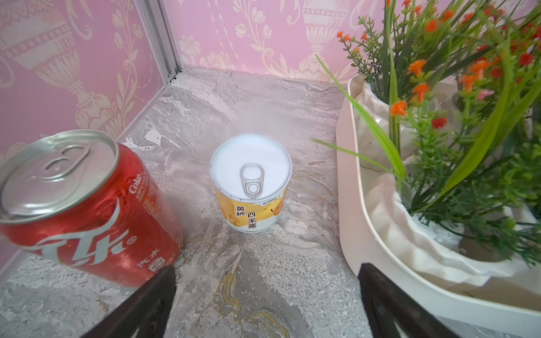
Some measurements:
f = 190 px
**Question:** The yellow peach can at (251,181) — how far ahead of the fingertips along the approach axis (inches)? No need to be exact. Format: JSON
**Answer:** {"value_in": 3}

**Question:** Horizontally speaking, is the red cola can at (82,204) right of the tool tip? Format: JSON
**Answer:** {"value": false}

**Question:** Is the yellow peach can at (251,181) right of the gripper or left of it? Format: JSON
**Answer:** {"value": "left"}

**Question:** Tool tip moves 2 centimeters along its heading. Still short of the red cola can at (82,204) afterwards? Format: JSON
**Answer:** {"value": false}

